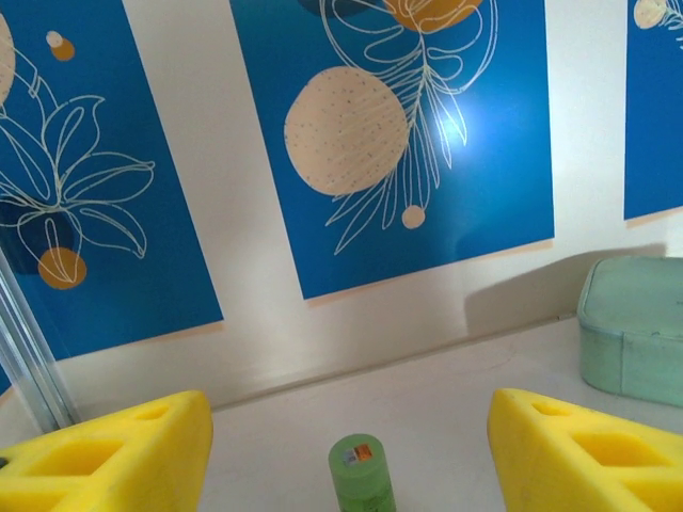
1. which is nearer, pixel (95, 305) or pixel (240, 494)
pixel (240, 494)
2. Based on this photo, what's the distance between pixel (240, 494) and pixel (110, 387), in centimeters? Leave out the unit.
29.5
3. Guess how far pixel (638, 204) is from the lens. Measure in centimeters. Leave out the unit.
68.2
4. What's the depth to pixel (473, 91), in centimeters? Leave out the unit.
58.7
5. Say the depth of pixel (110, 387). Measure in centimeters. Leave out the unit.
63.5
